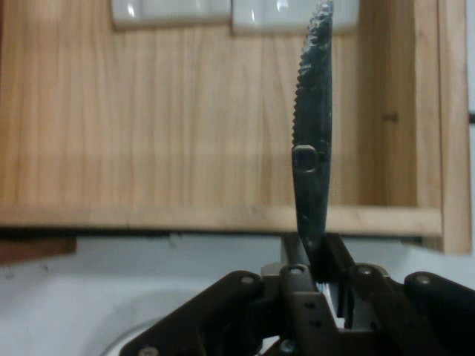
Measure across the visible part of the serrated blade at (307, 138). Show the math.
Actual size: about 1.4 cm
Edge pixels: (293, 138), (331, 140)
Size in the image = sqrt((331 - 293)^2 + (140 - 138)^2) = 38 px
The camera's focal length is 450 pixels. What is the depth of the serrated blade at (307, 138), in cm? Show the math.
Distance from the camera = focal length * actual size / size in the image = 450 * 1.4 / 38 = 16.6 cm
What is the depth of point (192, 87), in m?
0.408
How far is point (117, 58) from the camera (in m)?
0.417
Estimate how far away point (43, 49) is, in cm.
42.5
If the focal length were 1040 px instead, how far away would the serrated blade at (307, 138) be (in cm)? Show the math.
Distance from the camera = focal length * actual size / size in the image = 1040 * 1.4 / 38 = 38.3 cm
